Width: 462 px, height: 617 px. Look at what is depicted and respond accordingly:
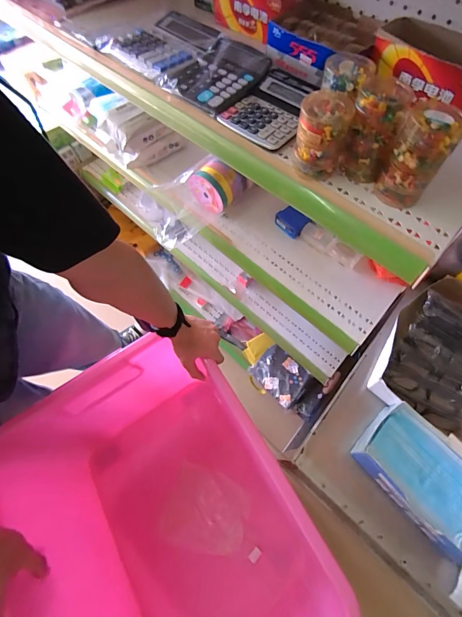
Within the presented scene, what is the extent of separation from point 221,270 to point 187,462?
55.9 centimetres

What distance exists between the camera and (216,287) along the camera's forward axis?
103.7 centimetres

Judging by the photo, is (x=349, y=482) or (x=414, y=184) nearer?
(x=414, y=184)

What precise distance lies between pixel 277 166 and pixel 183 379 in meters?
0.62

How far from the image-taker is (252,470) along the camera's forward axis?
0.75m

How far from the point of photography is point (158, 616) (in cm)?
68.5

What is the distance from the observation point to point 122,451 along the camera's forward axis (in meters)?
0.84

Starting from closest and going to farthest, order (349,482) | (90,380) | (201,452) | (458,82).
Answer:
(458,82) → (349,482) → (90,380) → (201,452)

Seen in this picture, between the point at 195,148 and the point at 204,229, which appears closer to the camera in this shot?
the point at 204,229

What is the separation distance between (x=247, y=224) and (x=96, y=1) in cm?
65.4

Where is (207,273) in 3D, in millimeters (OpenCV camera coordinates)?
(-72, -130, 1062)

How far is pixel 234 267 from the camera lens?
3.434 feet

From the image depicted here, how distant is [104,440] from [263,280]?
21.23 inches

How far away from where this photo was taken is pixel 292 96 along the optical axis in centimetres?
44.2

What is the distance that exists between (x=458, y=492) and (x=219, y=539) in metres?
0.50

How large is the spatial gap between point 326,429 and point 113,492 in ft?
1.79

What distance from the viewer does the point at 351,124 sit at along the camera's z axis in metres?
0.33

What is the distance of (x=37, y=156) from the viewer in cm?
23.7

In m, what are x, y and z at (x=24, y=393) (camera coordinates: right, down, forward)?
(-0.425, 0.166, 0.727)

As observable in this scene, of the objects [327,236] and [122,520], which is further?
[122,520]

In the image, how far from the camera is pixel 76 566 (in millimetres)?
700

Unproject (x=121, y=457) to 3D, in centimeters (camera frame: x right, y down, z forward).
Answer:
(-25.7, 34.7, 83.8)

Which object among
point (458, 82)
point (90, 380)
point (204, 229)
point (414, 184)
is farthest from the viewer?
point (204, 229)
